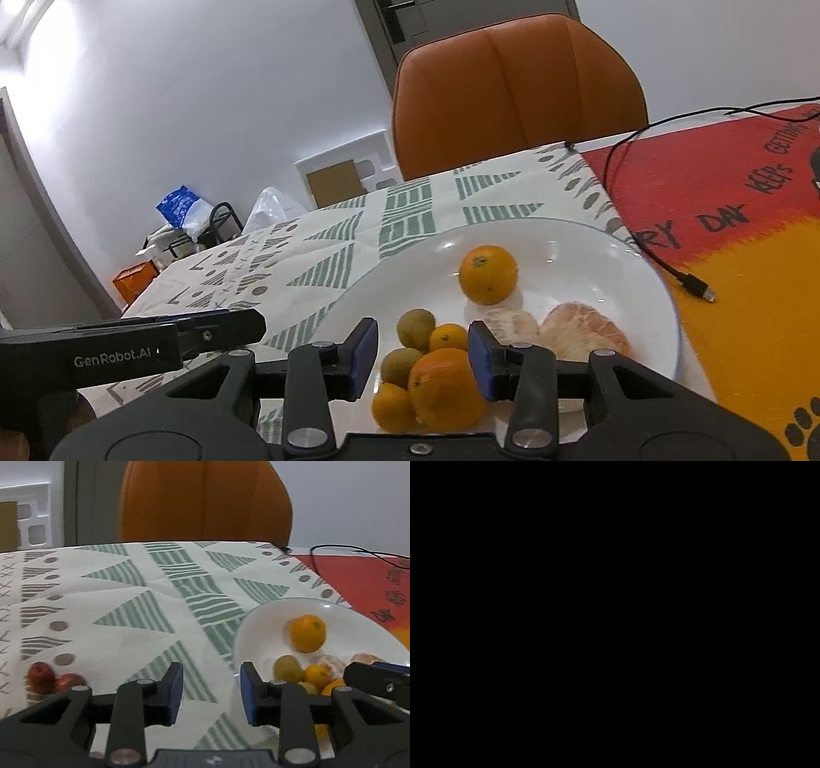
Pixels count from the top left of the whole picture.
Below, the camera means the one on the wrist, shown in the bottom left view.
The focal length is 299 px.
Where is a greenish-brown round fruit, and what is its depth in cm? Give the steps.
Pixel: (288, 667)
Edges: (273, 668), (302, 668)
Span in the image = 302 − 273 = 29 px
True span ≈ 2.5 cm
Depth = focal length × true span ÷ span in the image = 299 × 2.5 ÷ 29 = 25.8 cm
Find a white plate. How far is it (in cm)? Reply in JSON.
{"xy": [356, 619], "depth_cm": 31.4}
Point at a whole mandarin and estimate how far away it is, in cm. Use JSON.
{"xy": [307, 634], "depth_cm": 28.2}
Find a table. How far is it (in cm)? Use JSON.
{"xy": [120, 611], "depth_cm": 30.0}
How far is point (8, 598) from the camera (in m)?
0.277
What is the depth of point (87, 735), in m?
0.076
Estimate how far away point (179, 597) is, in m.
0.339
